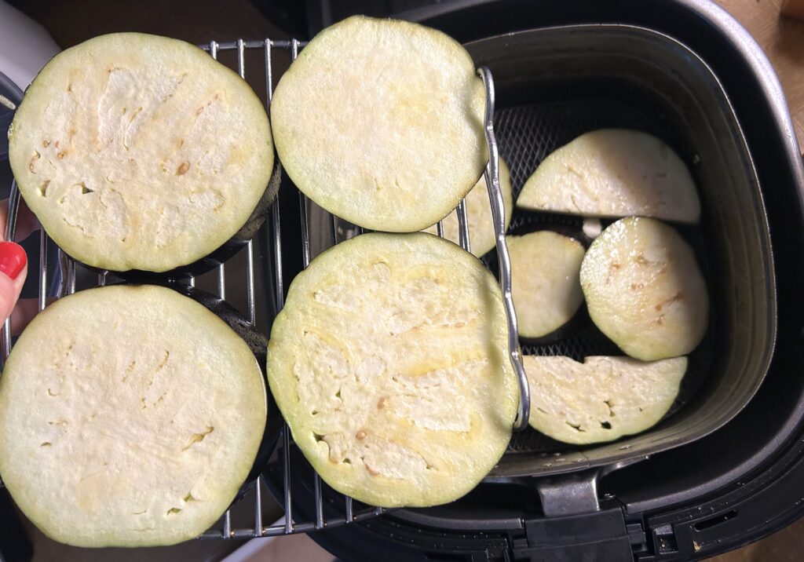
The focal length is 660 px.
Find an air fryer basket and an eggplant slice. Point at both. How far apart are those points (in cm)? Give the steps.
Air fryer basket: at (723, 237), depth ≈ 31.1 cm
Eggplant slice: at (396, 370), depth ≈ 23.8 cm
Gap across the image ≈ 16.3 cm
Depth gap = 31.1 − 23.8 = 7.3 cm
Total distance = √(gap across the image² + depth gap²) = √(16.3² + 7.3²) = 17.9 cm
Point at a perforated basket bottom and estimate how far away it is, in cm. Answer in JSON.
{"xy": [522, 162], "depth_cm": 34.6}
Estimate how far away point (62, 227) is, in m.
0.238
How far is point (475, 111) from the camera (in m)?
0.241
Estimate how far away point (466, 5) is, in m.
0.283
